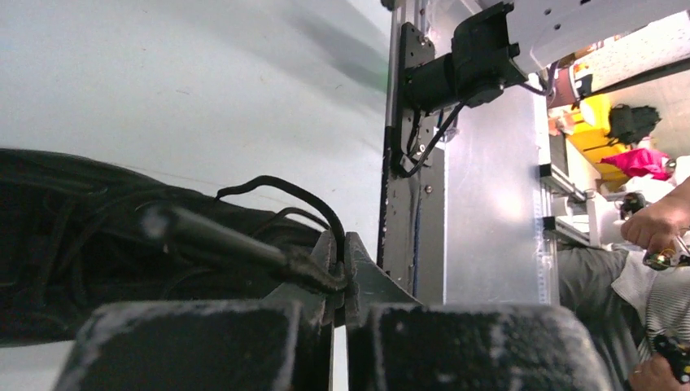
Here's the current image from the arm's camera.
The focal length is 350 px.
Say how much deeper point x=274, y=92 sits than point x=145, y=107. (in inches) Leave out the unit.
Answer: 3.1
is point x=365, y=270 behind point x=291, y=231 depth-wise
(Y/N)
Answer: N
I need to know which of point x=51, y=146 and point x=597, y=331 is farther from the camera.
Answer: point x=597, y=331
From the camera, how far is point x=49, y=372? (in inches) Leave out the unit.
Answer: 7.8
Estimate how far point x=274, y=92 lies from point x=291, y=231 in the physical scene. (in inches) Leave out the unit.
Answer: 6.6
